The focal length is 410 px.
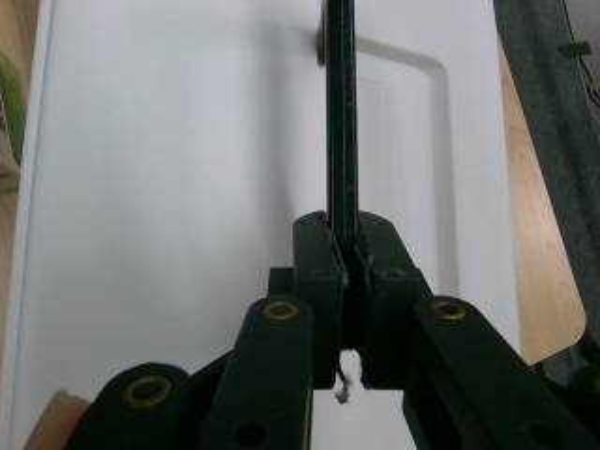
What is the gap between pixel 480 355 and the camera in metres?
0.062

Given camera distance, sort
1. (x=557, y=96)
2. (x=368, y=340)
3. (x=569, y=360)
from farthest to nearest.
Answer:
1. (x=557, y=96)
2. (x=569, y=360)
3. (x=368, y=340)

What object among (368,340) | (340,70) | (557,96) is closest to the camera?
(368,340)

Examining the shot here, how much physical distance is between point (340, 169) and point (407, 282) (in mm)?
36

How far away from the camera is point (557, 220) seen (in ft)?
4.039

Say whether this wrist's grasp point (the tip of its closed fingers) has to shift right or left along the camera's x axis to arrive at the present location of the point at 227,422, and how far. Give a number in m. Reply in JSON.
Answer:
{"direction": "left", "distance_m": 0.020}

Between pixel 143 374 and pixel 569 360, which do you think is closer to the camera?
pixel 143 374

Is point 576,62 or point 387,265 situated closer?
point 387,265

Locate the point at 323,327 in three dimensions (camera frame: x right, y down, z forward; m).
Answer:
(0.005, 0.020, 0.080)

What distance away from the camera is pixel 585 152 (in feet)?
4.241

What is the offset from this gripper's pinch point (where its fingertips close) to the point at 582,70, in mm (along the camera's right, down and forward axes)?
(926, -520, 1214)

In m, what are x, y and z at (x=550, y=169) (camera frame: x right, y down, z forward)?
(0.774, -0.171, 1.240)

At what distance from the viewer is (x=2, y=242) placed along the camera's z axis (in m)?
0.272

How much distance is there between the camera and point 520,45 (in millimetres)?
1257

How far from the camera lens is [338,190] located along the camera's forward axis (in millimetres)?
102

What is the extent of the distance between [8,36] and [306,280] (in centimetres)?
32.5

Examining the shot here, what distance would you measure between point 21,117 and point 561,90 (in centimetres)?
149.3

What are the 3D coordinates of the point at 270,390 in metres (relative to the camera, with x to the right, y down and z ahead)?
(-0.004, 0.023, 0.055)

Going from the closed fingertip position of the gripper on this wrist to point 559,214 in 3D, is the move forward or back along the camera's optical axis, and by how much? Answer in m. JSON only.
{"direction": "forward", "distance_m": 1.122}

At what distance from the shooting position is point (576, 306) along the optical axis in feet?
1.320

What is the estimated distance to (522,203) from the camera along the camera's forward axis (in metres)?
0.397

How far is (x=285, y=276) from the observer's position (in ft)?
0.298

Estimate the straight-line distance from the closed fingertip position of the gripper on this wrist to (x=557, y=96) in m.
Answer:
1.486

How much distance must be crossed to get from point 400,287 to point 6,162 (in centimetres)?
23.8

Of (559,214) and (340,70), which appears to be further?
(559,214)

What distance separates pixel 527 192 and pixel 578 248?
106.1cm

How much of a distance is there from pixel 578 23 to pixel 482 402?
5.685 feet
